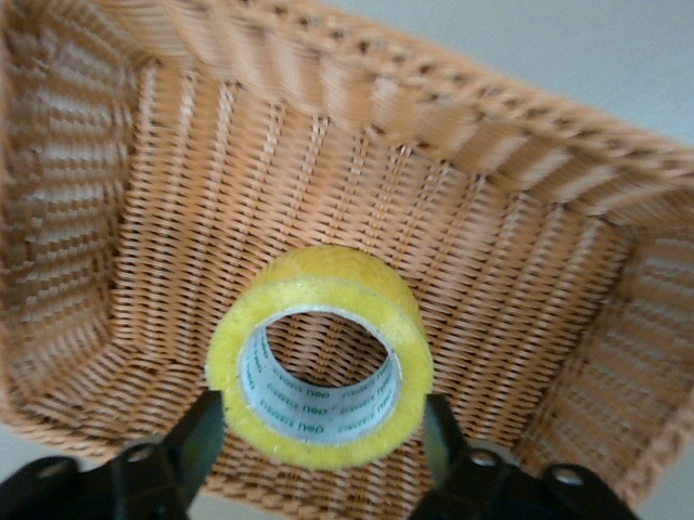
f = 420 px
Prompt: What's the z-distance of pixel x=65, y=431 from the camera? (in inches) No need to be exact. Leave out the unit.
Response: 9

Prompt: How far is pixel x=493, y=36 from where the picture was taken? (in inches) No need to be exact. Leave out the unit.
Response: 8

Prompt: How much depth separates pixel x=654, y=442 from pixel x=558, y=332? (in inches) No need to be exact. Leave out the unit.
Response: 2

